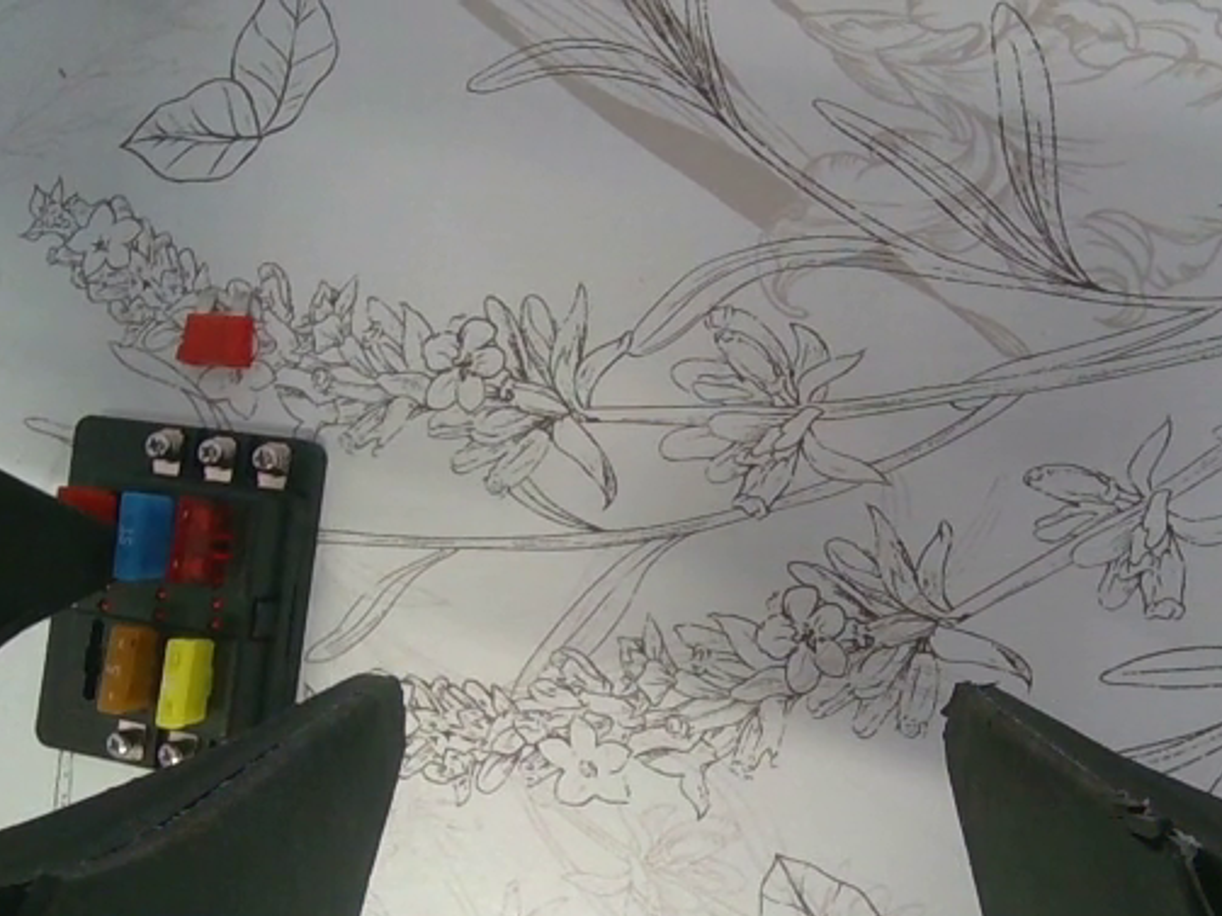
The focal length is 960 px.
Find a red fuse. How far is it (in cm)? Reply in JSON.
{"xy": [202, 533], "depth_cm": 21.3}
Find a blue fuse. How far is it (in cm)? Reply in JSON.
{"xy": [142, 547], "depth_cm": 20.9}
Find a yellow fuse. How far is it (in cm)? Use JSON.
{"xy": [185, 669], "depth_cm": 20.8}
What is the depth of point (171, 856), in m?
0.083
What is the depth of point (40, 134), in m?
0.251
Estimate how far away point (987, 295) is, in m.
0.198
